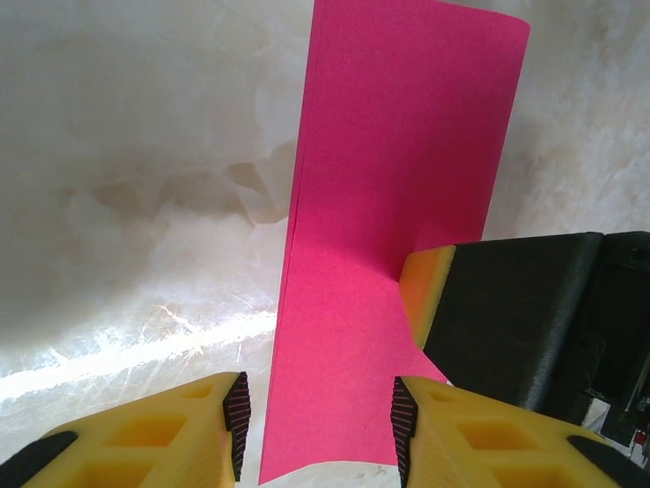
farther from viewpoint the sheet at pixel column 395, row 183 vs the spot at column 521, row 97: The spot at column 521, row 97.
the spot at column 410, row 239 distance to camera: 17 cm.
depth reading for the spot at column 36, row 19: 8 cm.
